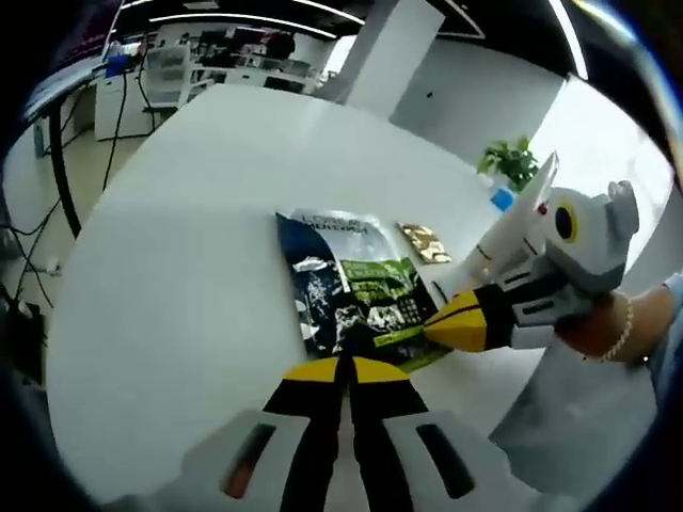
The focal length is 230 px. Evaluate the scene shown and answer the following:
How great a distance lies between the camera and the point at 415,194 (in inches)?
14.41

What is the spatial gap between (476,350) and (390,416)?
0.104m

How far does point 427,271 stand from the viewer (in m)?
0.222

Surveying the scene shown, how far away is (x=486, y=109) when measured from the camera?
201.6cm

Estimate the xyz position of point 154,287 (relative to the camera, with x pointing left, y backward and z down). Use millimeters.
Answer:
(118, -102, 19)

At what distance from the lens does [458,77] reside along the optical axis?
2.189 meters

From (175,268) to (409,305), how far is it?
6.85 inches

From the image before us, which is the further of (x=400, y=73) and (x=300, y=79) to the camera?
(x=400, y=73)

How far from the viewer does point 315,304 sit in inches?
5.63

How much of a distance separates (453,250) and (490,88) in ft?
10.529

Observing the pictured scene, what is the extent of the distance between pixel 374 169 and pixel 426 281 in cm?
24.1

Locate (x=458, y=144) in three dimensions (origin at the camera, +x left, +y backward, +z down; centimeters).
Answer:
(-148.9, -246.2, -147.6)

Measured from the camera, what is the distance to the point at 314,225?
19.8 cm

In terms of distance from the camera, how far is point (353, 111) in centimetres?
91.7

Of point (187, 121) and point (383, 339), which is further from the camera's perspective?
point (187, 121)

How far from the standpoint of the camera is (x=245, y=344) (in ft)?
0.360

